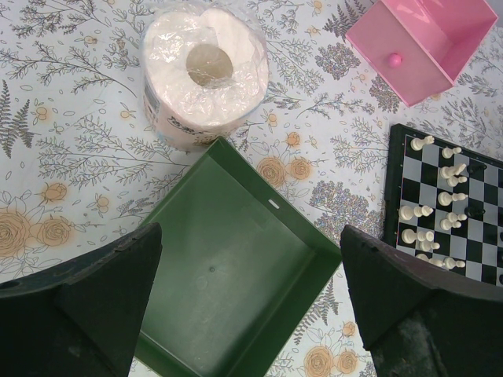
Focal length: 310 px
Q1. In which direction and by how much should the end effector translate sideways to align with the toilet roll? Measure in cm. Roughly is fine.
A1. Approximately 4 centimeters left.

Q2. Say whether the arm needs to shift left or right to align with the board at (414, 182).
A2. The board? right.

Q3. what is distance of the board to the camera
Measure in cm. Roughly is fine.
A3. Maybe 43 centimeters.

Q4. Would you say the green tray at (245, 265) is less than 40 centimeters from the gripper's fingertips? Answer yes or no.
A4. yes

